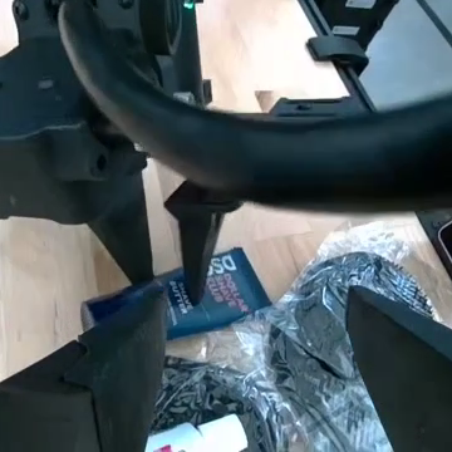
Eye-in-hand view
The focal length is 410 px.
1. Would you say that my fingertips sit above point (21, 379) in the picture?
Yes.
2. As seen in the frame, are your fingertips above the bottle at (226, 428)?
Yes.
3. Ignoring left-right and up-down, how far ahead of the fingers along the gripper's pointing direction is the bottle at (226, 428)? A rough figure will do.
0.04 m.
